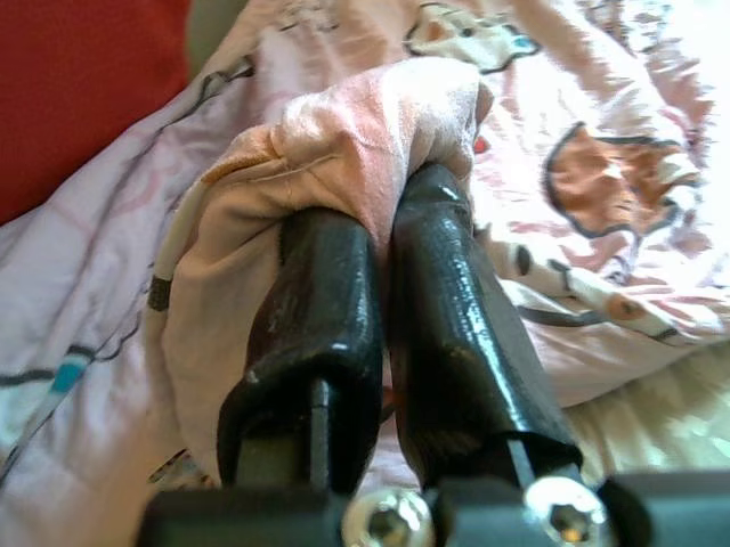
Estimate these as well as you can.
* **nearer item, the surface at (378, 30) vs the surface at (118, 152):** the surface at (118, 152)
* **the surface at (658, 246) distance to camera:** 17 in
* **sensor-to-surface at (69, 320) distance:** 15 in
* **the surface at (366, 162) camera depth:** 3 in
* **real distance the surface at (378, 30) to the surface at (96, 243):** 19 in
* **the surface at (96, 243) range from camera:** 17 in
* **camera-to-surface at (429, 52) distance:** 26 in
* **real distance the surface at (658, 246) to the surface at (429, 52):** 16 in
